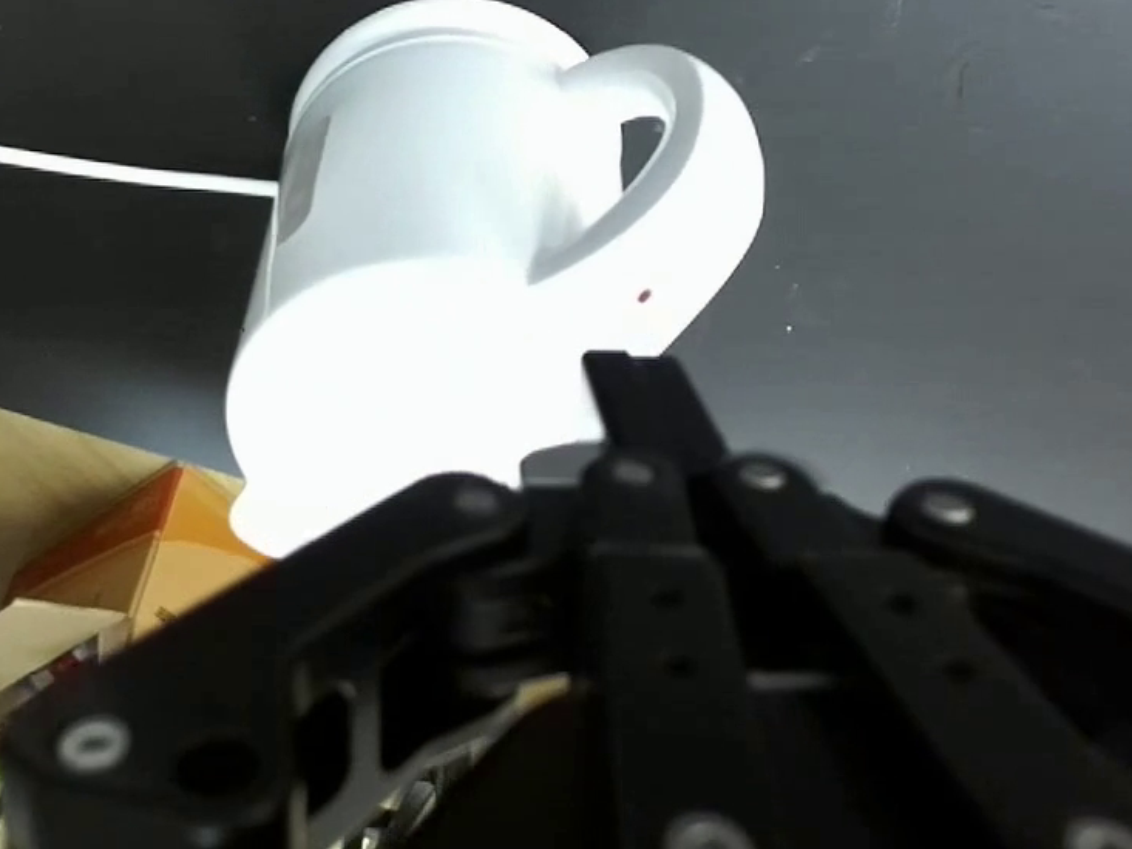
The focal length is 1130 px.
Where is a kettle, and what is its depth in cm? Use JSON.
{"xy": [468, 255], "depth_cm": 30.8}
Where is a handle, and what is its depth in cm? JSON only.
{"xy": [633, 278], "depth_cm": 30.1}
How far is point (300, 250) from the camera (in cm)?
33.0
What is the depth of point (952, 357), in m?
0.525
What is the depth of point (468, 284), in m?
0.306
